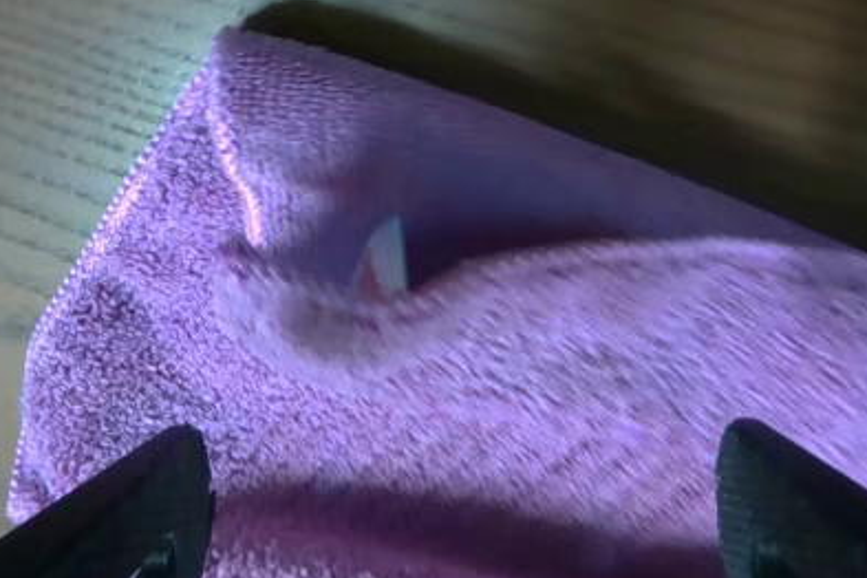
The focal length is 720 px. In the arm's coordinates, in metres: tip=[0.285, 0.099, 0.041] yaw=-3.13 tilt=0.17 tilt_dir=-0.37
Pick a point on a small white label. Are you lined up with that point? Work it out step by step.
Small white label: pixel (387, 254)
Spot straight below the gripper: (490, 314)
Offset right in the image ≈ -0.021 m
Offset up in the image ≈ 0.010 m
Image right, in the arm's axes = (cos(yaw), sin(yaw)) = (cos(-3.13), sin(-3.13)) = (-1.000, -0.012)
Image up, in the arm's axes = (-sin(yaw), cos(yaw)) = (0.012, -1.000)
Move = offset right × image right + offset up × image up = -0.021 × (-1.000, -0.012) + 0.010 × (0.012, -1.000) = (0.021, -0.010) m
Target = tip + move = (0.285, 0.099) + (0.021, -0.010) = (0.306, 0.089) m
Length of the move = √(0.021² + (-0.010)²) = 0.023 m
Lined up (within 0.02 m)? 0.023 ≥ 0.02, so no
